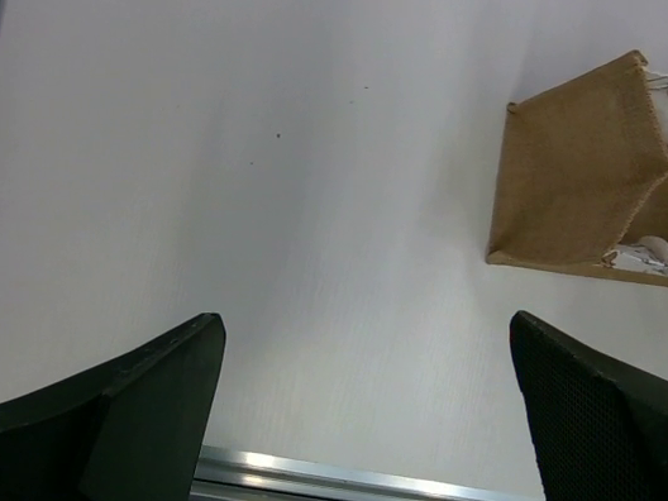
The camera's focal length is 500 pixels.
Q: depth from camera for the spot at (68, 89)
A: 39.1 centimeters
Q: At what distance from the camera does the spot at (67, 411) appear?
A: 7.5 centimeters
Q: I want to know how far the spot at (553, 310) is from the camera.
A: 43.4 centimeters
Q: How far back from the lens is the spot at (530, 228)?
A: 38.1 centimeters
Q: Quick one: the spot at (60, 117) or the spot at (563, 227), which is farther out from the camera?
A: The spot at (60, 117)
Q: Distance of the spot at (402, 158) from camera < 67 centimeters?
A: Yes
